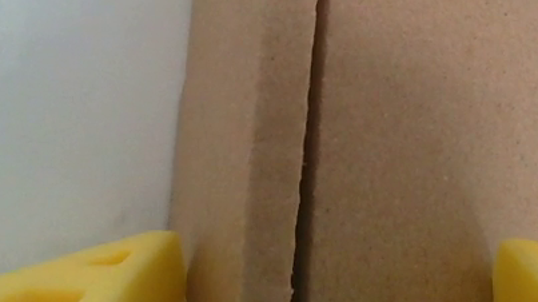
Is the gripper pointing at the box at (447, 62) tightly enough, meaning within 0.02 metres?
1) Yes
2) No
2

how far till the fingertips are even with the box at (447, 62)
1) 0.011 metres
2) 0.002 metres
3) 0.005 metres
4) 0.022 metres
4

